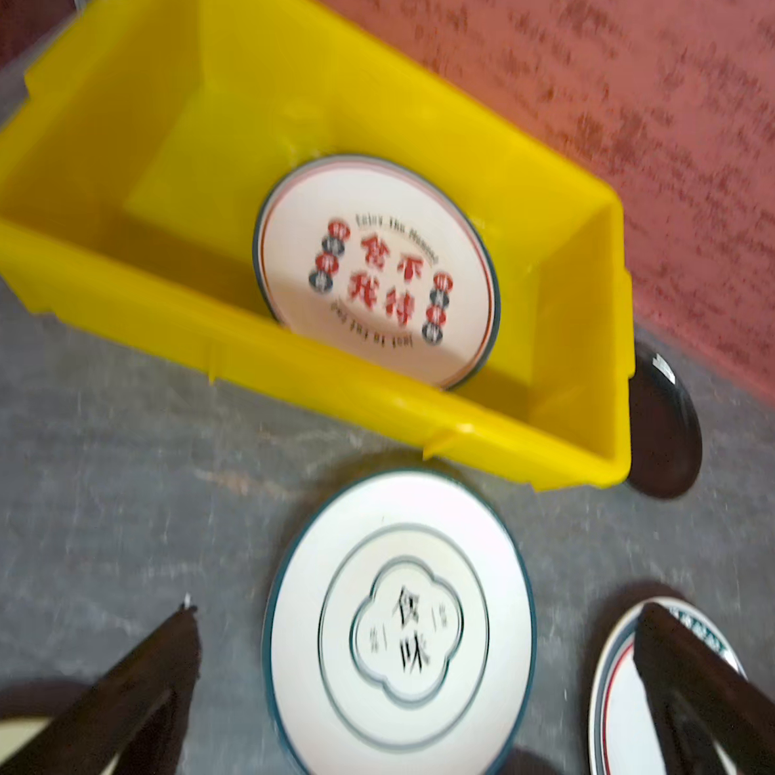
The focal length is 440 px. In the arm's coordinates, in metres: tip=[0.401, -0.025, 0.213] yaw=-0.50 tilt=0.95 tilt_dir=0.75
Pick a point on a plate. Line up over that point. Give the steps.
Plate: at (398, 648)
Where the gripper would land: (279, 607)
Offset right in the picture ≈ 0.078 m
Offset up in the picture ≈ -0.024 m
Picture right, in the arm's axes = (cos(yaw), sin(yaw)) = (cos(-0.50), sin(-0.50)) = (0.878, -0.479)
Picture up, in the arm's axes = (-sin(yaw), cos(yaw)) = (0.479, 0.878)
Move = offset right × picture right + offset up × picture up = 0.078 × (0.878, -0.479) + (-0.024) × (0.479, 0.878) = (0.057, -0.058) m
New position = tip + move = (0.401, -0.025) + (0.057, -0.058) = (0.458, -0.083) m
Length of the move = √(0.057² + (-0.058)²) = 0.081 m
Lined up before moving (within 0.02 m)? 0.081 ≥ 0.02, so no
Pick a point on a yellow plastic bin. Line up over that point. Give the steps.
Yellow plastic bin: at (193, 90)
Where the gripper would land: (279, 607)
Offset right in the picture ≈ -0.105 m
Offset up in the picture ≈ 0.339 m
Picture right, in the arm's axes = (cos(yaw), sin(yaw)) = (cos(-0.50), sin(-0.50)) = (0.878, -0.479)
Picture up, in the arm's axes = (-sin(yaw), cos(yaw)) = (0.479, 0.878)
Move = offset right × picture right + offset up × picture up = -0.105 × (0.878, -0.479) + 0.339 × (0.479, 0.878) = (0.070, 0.348) m
New position = tip + move = (0.401, -0.025) + (0.070, 0.348) = (0.471, 0.323) m
Length of the move = √(0.070² + 0.348²) = 0.355 m
Lined up before moving (within 0.02 m)? 0.355 ≥ 0.02, so no
